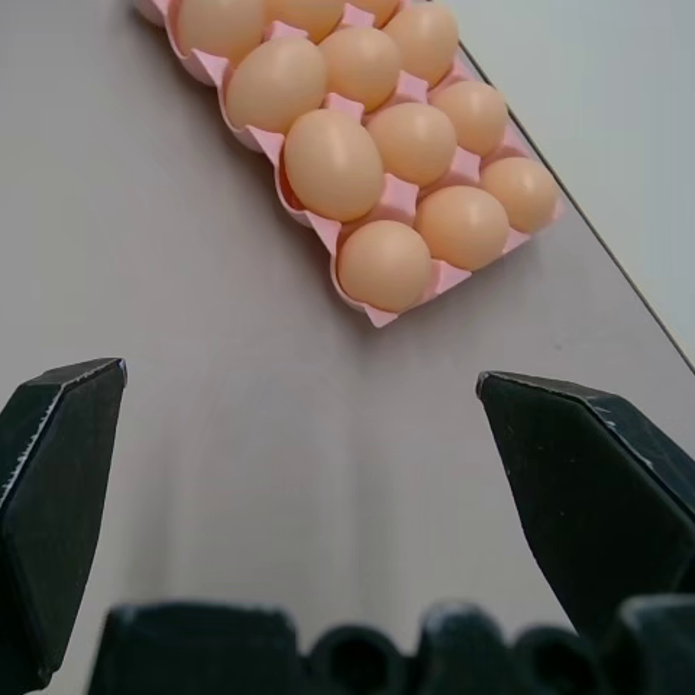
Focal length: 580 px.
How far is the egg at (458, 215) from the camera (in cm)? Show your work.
True span ≈ 3.9 cm
Opposite edges: (441, 190), (489, 262)
Span in pixels = sqrt((489 - 441)^2 + (262 - 190)^2) = 87 px
Distance = focal length * true span / span in pixels = 580 * 3.9 / 87 = 26.0 cm
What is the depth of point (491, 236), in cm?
25.0
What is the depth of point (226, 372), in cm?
23.5
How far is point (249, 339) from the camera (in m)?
0.244
